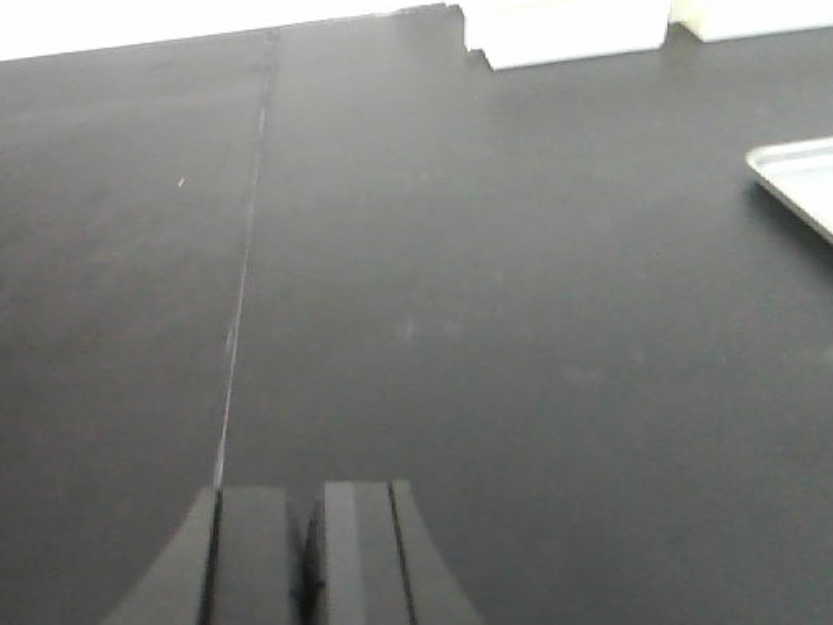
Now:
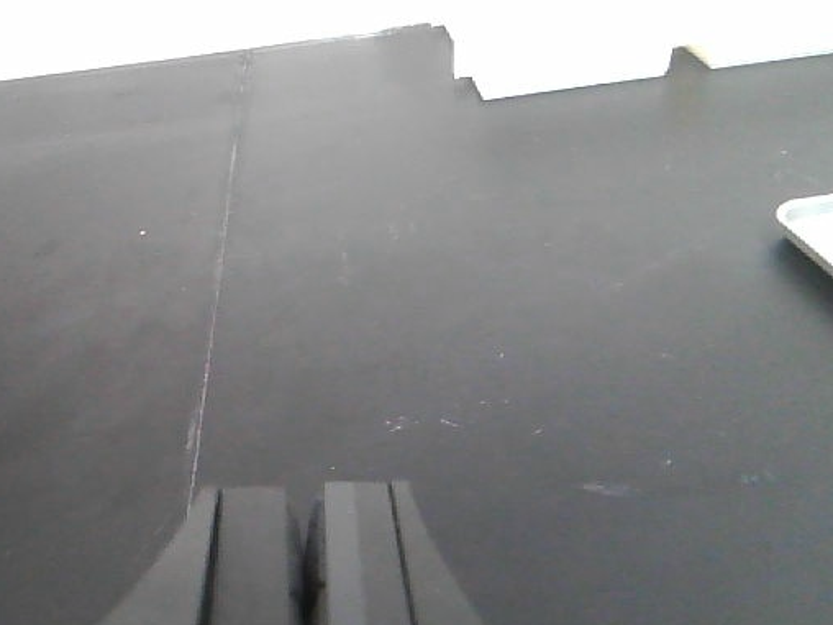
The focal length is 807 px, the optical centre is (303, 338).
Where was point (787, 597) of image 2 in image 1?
[725, 449]
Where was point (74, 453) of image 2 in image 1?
[129, 351]
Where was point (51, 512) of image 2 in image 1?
[112, 394]
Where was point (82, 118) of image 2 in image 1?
[123, 87]
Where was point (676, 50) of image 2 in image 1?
[672, 24]
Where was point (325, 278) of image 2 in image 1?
[345, 216]
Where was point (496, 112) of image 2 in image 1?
[504, 80]
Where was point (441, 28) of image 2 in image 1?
[455, 7]
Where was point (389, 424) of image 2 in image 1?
[399, 328]
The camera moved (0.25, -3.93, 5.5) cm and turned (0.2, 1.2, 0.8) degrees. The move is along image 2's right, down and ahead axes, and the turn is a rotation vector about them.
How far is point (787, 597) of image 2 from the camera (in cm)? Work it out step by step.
In image 1: (725, 449)
Lens distortion: small
Corrected for the turn = (725, 449) rotated by (-0.2, -1.2, -0.8) degrees = (705, 445)
Disparity in y = 445 - 597 = -152 px
Pixels from centre = 445 - 338 = 107 px
Depth = (focal length * move down - pixels from centre * move ahead) / disparity = (807 * (-3.93) - 107 * 5.5) / (-152) = (-3171.51 - 588.5) / (-152) = -3760.01 / (-152) = 24.7 cm
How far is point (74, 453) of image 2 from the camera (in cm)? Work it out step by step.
In image 1: (129, 351)
Lens distortion: small
Corrected for the turn = (129, 351) rotated by (-0.2, -1.2, -0.8) degrees = (111, 356)
Disparity in y = 356 - 453 = -97 px
Pixels from centre = 356 - 338 = 18 px
Depth = (focal length * move down - pixels from centre * move ahead) / disparity = (807 * (-3.93) - 18 * 5.5) / (-97) = (-3171.51 - 99) / (-97) = -3270.51 / (-97) = 33.7 cm
